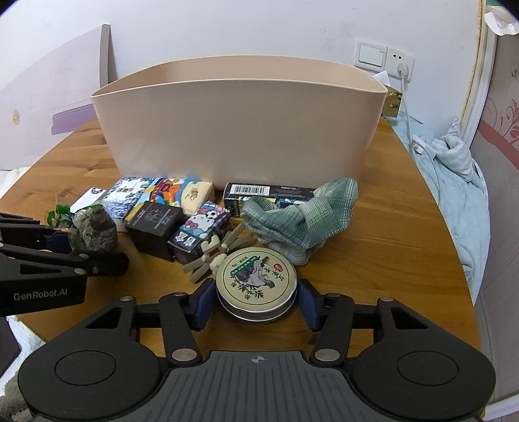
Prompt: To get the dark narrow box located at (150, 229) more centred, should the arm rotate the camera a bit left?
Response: Yes

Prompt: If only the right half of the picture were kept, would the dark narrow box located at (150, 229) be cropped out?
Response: Yes

